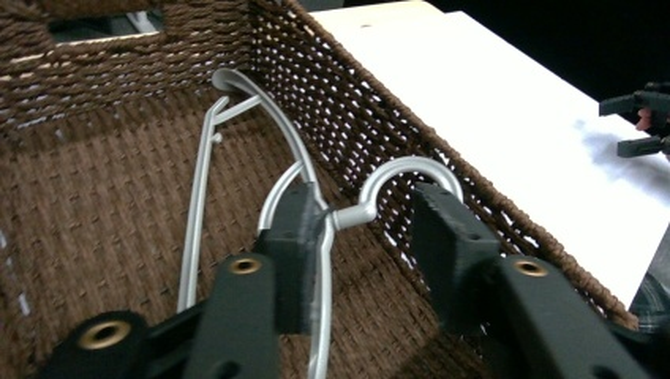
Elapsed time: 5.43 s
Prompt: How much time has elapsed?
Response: 5.43 s

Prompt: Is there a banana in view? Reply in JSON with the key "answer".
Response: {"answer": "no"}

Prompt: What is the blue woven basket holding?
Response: The woven basket is brown, not blue, and it holds a pale grey hanger.

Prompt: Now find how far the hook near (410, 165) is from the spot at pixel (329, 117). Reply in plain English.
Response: 10.4 cm

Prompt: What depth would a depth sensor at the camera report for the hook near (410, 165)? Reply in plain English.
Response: The depth is 22.6 cm.

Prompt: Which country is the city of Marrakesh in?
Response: Marrakesh is in Morocco.

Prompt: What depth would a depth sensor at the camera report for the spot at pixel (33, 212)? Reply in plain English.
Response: Approximately 24.8 cm.

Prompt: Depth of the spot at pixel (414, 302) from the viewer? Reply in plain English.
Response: Maybe 27.5 cm.

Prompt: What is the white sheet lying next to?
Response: A woven basket

